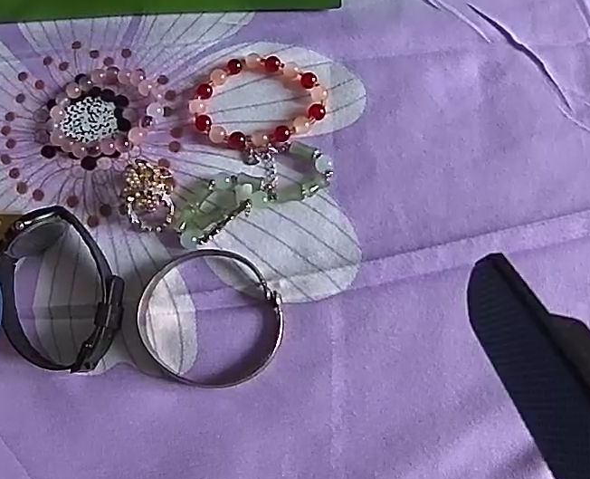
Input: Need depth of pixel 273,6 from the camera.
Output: ~0.270 metres
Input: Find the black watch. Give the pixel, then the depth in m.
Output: 63,300, 0.237 metres
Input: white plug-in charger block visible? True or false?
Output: False
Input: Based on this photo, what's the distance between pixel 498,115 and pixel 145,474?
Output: ~0.226 metres
